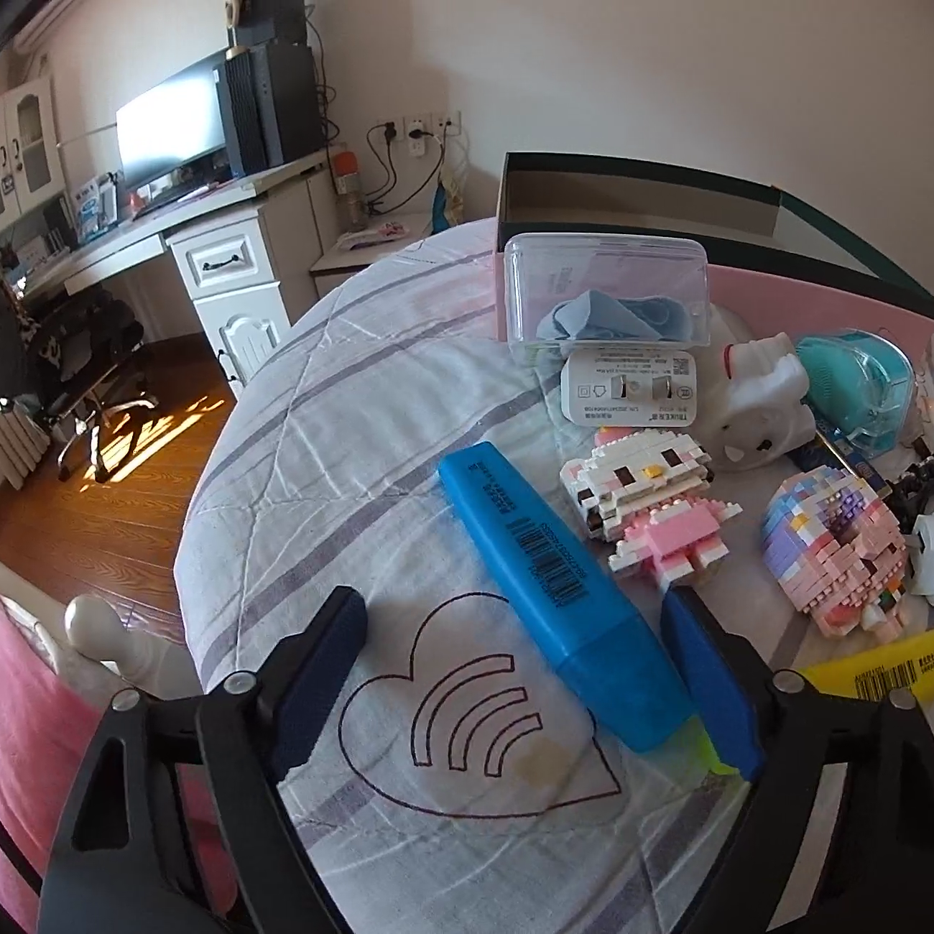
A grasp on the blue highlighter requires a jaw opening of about 23 millimeters.
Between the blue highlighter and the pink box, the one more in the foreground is the blue highlighter.
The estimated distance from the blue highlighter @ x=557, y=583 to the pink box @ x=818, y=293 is 201 millimeters.
